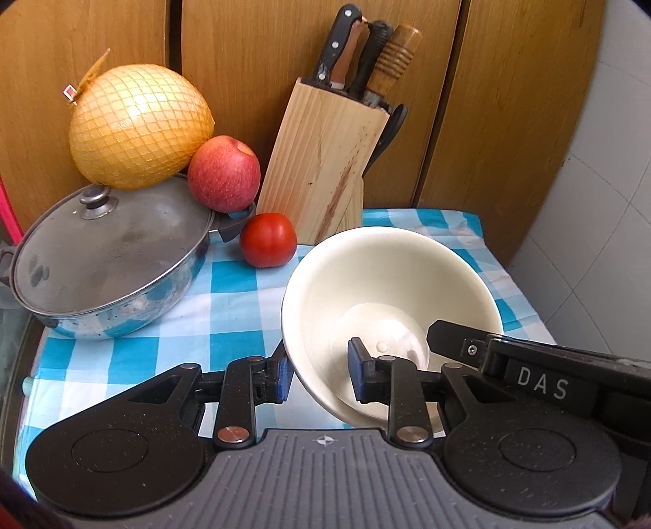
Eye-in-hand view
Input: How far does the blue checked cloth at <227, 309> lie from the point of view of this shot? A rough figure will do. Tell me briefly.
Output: Close to 32 centimeters.
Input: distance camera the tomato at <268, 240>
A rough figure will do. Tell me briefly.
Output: 34 centimeters from the camera.
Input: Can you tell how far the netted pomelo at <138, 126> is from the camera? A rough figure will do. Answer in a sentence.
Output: It's 22 centimeters away.
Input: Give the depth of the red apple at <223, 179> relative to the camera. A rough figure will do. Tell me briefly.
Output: 28 centimeters.
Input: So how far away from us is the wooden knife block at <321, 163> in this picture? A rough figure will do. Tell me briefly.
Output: Maybe 34 centimeters.
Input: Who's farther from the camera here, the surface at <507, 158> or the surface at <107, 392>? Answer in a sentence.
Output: It's the surface at <507, 158>.
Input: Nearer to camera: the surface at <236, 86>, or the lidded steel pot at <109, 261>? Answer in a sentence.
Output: That's the lidded steel pot at <109, 261>.
